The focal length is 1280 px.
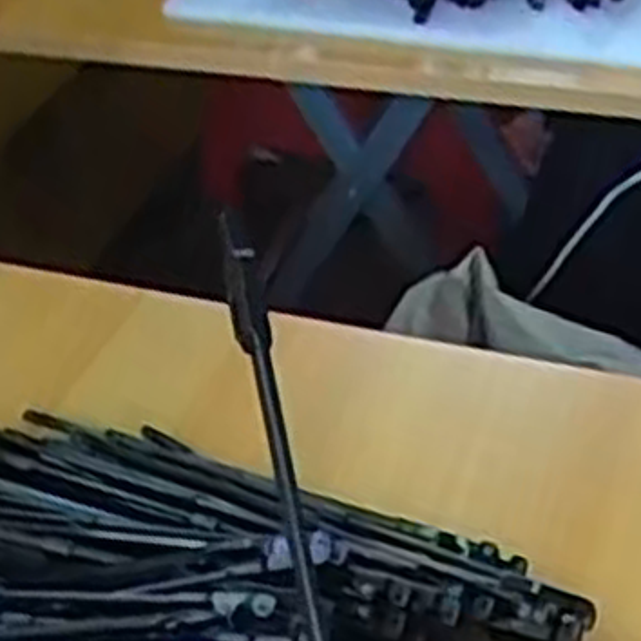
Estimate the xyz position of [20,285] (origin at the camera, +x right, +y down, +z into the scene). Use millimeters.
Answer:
(-125, -15, 530)

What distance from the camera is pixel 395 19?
0.788 meters

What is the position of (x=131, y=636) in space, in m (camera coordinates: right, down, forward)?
(-0.050, 0.083, 0.331)

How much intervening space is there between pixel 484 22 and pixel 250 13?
14.5cm

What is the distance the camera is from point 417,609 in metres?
0.357

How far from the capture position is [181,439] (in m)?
0.455

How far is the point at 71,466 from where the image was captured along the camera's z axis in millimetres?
429

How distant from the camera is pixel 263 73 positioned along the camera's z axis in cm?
77.9

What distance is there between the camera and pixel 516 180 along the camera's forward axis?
4.047ft

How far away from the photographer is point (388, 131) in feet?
3.098

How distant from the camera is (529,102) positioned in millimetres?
738

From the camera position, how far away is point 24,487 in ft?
1.362

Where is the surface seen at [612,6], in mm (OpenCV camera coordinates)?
(171, -184, 769)
